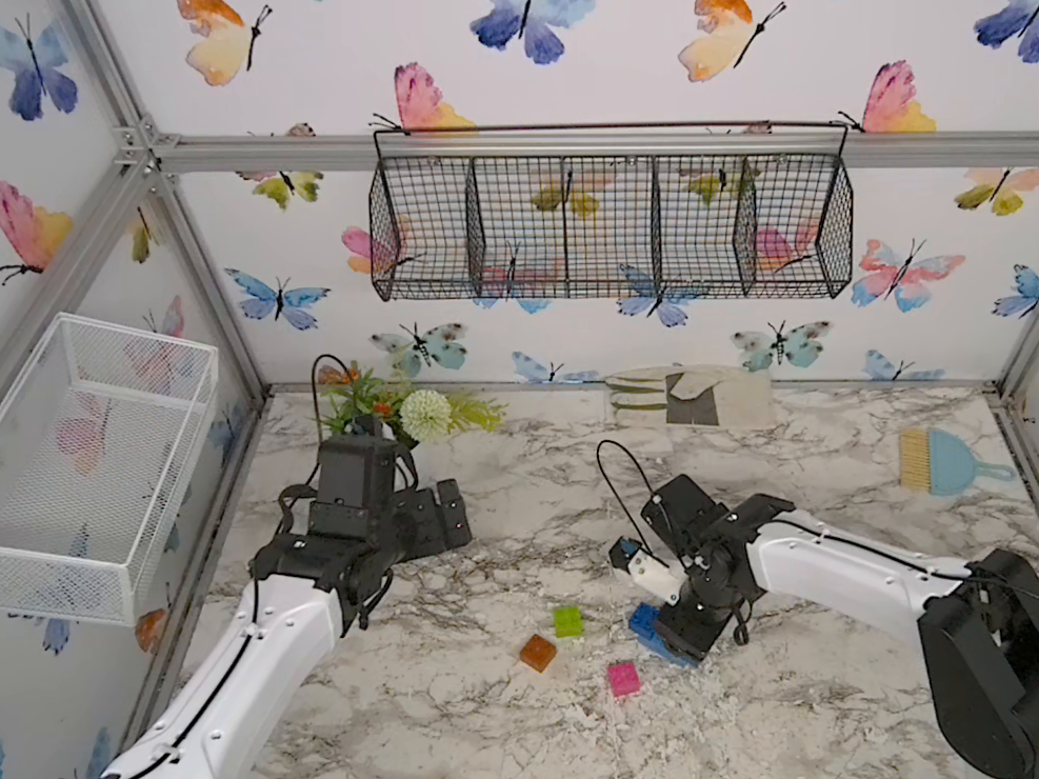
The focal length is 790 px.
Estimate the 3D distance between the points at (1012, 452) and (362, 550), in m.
0.985
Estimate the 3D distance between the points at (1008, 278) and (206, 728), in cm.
113.5
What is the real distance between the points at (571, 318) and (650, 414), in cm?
18.6
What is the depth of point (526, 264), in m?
1.129
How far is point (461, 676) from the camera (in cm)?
93.7
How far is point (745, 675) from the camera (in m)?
0.940
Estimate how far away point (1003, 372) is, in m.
1.247
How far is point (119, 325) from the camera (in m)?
0.759
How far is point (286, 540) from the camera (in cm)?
60.9
